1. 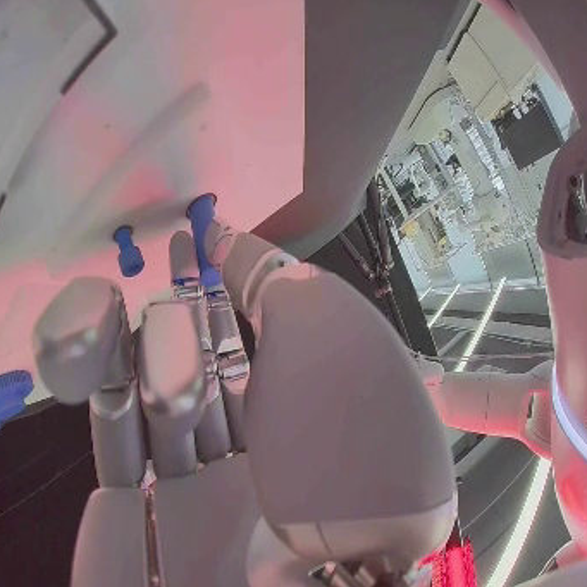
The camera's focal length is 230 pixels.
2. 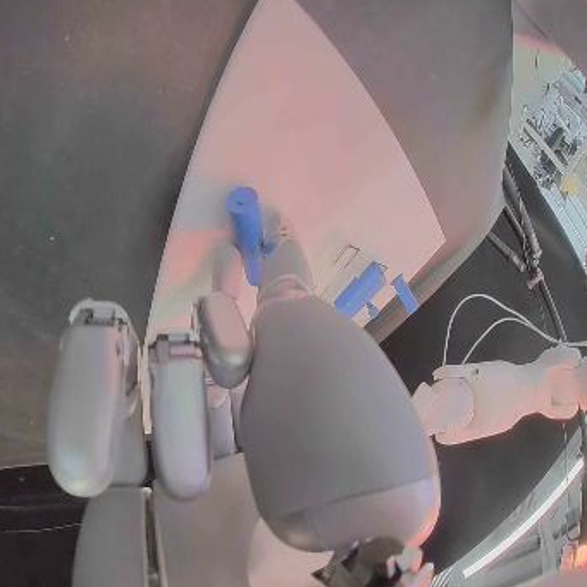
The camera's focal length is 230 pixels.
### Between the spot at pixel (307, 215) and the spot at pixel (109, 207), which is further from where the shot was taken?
the spot at pixel (307, 215)

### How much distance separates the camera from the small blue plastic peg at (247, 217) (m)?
about 0.10 meters

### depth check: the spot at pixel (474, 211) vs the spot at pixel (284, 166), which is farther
the spot at pixel (474, 211)

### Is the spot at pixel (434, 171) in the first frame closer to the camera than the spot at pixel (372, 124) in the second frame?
no

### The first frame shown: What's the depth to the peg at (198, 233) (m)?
about 0.12 meters

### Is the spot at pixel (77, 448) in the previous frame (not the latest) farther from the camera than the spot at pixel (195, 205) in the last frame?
yes

